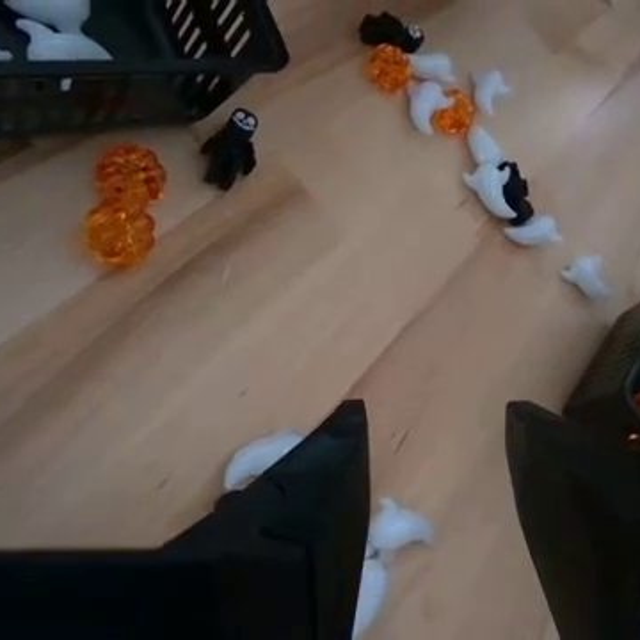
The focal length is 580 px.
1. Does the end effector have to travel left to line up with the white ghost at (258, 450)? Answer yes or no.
yes
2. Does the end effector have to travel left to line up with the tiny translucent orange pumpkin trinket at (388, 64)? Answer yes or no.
yes
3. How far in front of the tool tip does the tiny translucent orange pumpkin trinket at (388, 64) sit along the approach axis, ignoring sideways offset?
Projected onto the approach axis, the distance from the fingertips to the tiny translucent orange pumpkin trinket at (388, 64) comes to 22.8 cm.
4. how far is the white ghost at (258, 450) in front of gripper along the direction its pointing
Looking down the gripper's axis, the fingertips are behind the white ghost at (258, 450) by 7.8 cm.
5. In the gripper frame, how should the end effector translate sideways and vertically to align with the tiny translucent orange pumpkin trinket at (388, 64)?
In the gripper's own frame, pointing the fingers straight at the tiny translucent orange pumpkin trinket at (388, 64) calls for a shift of 1.5 cm left and 8.1 cm up.
